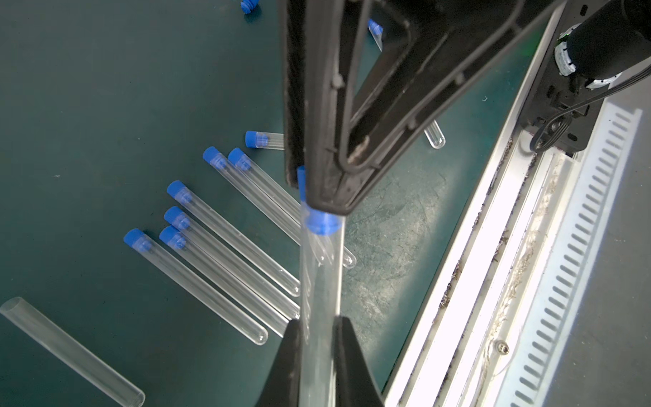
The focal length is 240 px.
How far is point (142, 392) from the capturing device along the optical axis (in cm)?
20.7

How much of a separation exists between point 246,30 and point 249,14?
0.72 inches

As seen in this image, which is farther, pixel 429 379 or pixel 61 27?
pixel 61 27

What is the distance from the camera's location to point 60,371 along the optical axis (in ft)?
0.671

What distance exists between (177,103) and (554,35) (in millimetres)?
418

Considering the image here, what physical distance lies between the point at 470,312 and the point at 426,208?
0.101 metres

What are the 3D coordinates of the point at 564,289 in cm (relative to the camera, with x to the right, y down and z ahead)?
(23.1, 7.8, 24.1)

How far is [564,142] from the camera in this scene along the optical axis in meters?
0.254

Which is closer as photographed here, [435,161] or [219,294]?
[219,294]

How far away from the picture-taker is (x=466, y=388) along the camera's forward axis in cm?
22.4

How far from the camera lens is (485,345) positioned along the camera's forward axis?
0.752ft

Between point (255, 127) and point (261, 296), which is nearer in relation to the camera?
point (261, 296)

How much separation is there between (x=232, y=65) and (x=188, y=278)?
208 millimetres

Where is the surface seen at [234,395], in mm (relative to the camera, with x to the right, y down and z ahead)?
(-81, 159, 212)

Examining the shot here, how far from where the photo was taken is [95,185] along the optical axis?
22.7 cm

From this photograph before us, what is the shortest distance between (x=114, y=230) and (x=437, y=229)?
0.313 meters

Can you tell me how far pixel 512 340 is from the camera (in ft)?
0.758

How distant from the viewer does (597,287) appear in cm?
24.3

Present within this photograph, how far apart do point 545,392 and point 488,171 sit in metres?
0.197

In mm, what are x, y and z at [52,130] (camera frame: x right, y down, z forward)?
(-275, -69, 231)

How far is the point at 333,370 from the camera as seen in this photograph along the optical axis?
7.1cm
